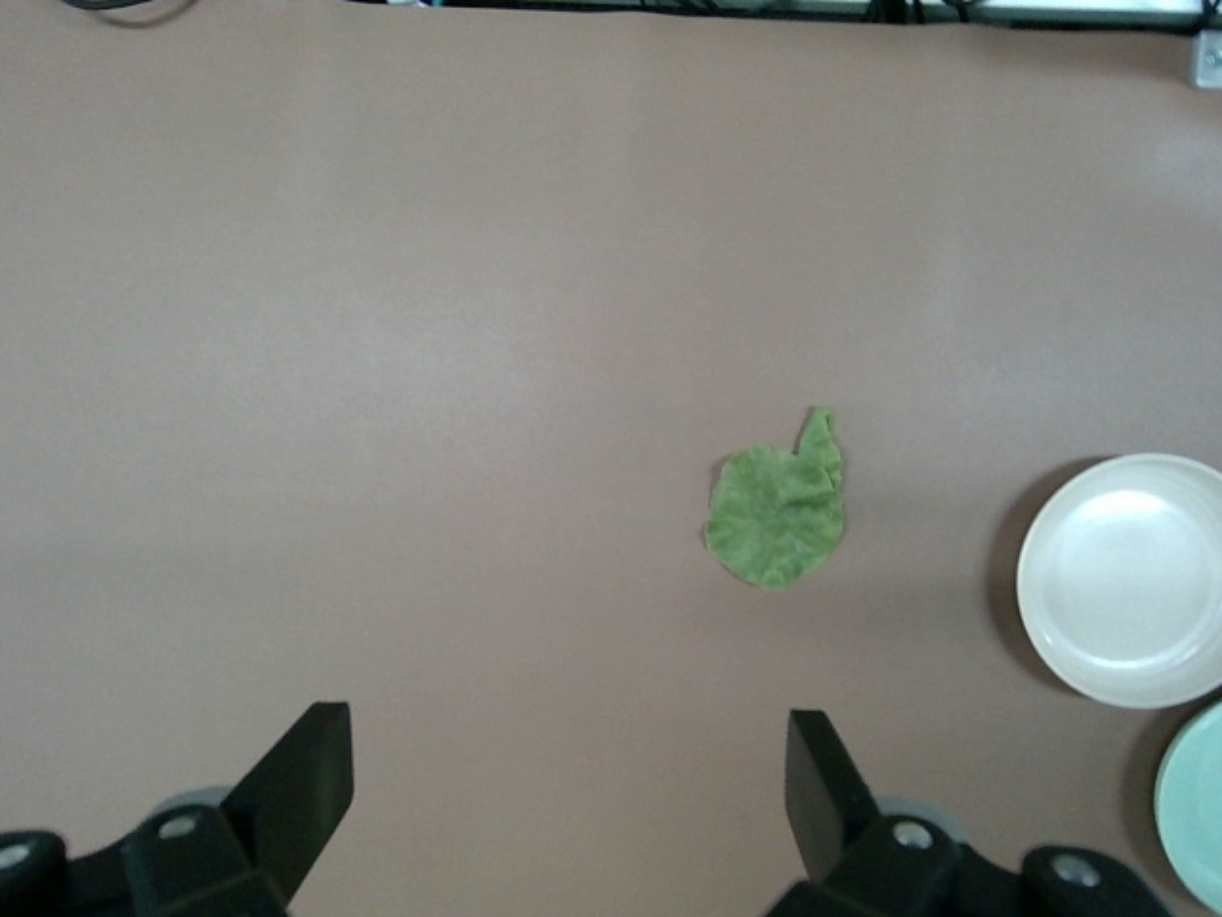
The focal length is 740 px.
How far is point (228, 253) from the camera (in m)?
0.602
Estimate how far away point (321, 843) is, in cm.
13.7
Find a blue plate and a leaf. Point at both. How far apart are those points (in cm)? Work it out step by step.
Blue plate: at (1190, 774), depth ~ 59.0 cm
Leaf: at (774, 526), depth ~ 59.5 cm
Difference across the image ~ 38.9 cm
Depth difference = 59.5 - 59.0 = 0.5 cm
Total distance = sqrt(difference across the image**2 + depth difference**2) = sqrt(38.9**2 + 0.5**2) = 38.9 cm
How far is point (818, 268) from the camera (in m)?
0.591
